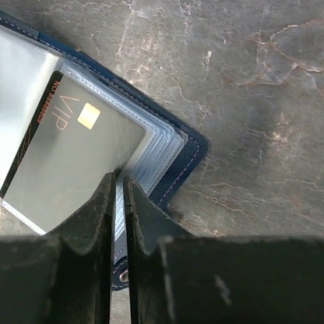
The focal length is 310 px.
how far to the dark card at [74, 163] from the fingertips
0.028 m

